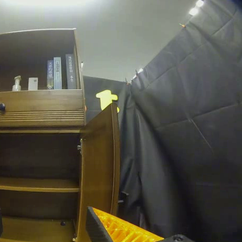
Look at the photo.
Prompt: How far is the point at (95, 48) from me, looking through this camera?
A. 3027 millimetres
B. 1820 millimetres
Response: B.

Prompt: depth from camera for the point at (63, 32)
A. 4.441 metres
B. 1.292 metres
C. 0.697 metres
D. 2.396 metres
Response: C.

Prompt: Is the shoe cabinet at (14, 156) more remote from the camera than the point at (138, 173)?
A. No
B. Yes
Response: A.

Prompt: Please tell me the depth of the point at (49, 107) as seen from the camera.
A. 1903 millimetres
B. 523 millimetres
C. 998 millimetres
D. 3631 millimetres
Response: B.

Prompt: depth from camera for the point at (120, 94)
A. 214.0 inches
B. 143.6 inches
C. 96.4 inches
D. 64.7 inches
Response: D.

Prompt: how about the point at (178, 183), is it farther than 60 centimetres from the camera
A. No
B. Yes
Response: B.

